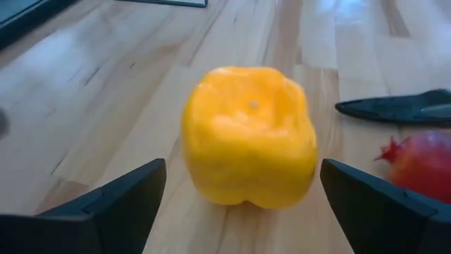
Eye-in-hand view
The slim black-handled knife at 423,109 lies roughly 0.17 meters from the fingertips.
